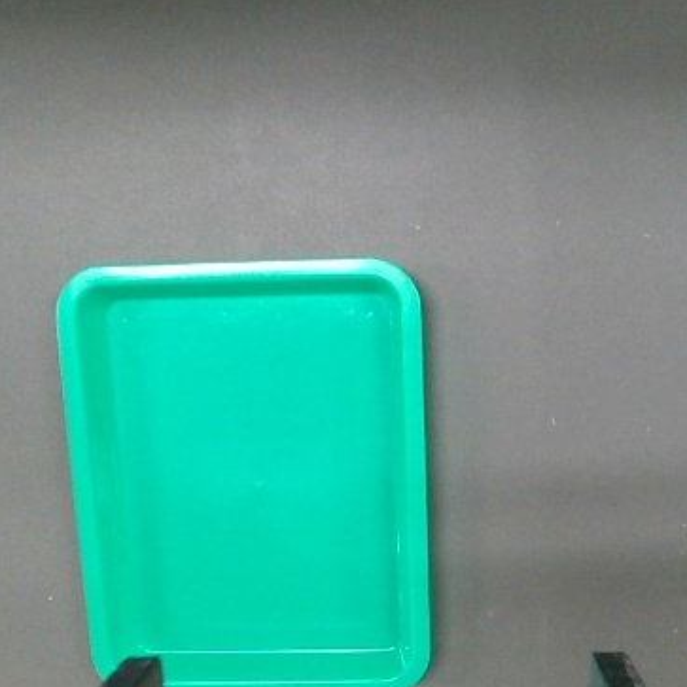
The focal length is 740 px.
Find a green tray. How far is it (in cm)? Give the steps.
Location: (246, 475)
Endpoints: (72, 487), (429, 475)
Apparent size = sqrt((429 - 72)^2 + (487 - 475)^2) = 357 px
Real size: about 26.8 cm
Depth = focal length * real size / apparent size = 740 * 26.8 / 357 = 55.6 cm
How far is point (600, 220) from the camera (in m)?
0.53
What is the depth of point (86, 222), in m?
0.54
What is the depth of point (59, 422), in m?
0.57
